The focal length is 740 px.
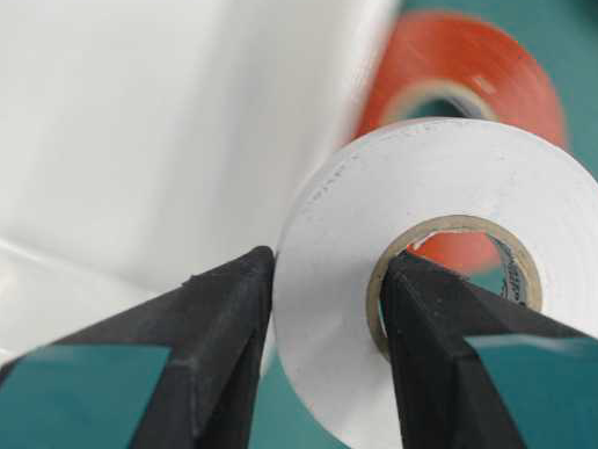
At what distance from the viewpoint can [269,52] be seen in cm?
22.3

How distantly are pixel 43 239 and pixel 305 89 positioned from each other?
8.9cm

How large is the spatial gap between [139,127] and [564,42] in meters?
0.138

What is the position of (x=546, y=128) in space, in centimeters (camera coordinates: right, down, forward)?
(7.5, -2.9, 22.4)

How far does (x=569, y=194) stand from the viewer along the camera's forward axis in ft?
0.419

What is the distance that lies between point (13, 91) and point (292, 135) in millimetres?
82

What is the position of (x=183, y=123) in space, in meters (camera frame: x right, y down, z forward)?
(-0.035, -0.030, 0.223)

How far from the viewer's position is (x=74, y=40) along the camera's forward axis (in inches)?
8.39

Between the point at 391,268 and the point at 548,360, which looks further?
the point at 391,268

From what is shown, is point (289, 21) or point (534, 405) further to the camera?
point (289, 21)

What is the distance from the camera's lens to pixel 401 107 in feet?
0.712

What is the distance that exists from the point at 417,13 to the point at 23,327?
0.504 feet

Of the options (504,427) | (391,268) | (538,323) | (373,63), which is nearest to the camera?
(504,427)

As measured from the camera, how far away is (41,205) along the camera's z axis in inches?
8.45

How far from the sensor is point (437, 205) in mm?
128

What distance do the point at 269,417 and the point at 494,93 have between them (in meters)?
0.124

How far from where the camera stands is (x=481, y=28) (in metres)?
0.218

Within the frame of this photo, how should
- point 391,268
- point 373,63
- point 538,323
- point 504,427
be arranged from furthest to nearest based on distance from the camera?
point 373,63, point 391,268, point 538,323, point 504,427

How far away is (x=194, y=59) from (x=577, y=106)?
0.410 feet

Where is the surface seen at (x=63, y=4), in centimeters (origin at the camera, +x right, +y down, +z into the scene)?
(-6.7, -6.3, 21.2)

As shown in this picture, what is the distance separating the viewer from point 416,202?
0.421ft

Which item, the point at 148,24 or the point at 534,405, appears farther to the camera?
the point at 148,24

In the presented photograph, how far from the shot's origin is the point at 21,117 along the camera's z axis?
0.212m
